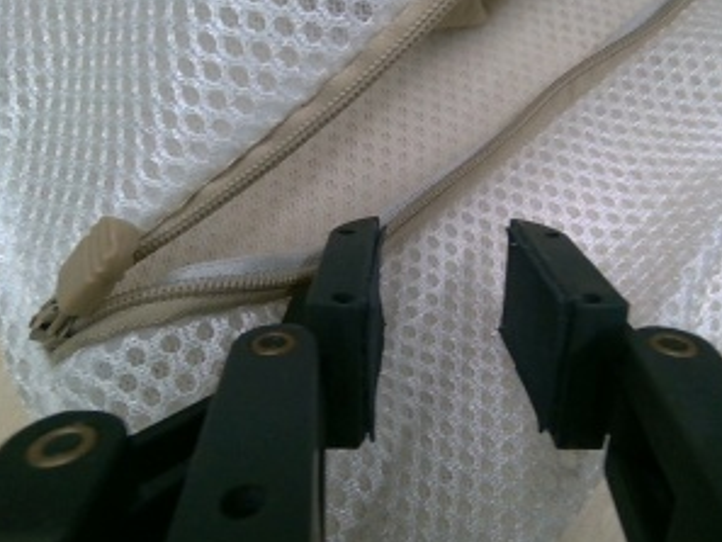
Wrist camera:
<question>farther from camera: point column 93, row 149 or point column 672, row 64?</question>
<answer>point column 672, row 64</answer>
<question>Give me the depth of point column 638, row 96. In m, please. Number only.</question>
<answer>0.122</answer>
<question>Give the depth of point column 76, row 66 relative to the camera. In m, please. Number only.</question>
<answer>0.108</answer>
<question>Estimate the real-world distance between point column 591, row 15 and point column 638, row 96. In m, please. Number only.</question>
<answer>0.029</answer>
